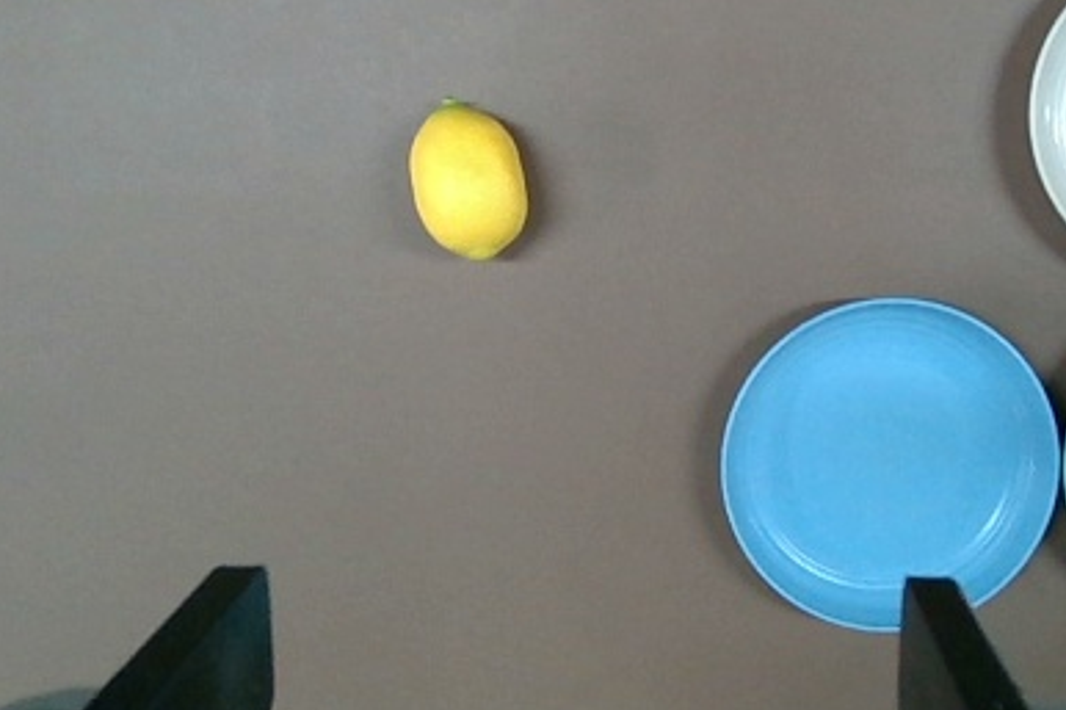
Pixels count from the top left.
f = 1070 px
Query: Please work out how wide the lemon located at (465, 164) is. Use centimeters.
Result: About 6.0 centimeters
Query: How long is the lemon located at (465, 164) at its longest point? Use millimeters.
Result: About 90 millimeters
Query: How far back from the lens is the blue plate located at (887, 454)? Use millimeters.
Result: About 643 millimeters
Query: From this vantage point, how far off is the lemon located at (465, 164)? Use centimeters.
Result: About 58.0 centimeters
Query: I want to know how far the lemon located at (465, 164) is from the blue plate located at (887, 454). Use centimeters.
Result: About 30.3 centimeters
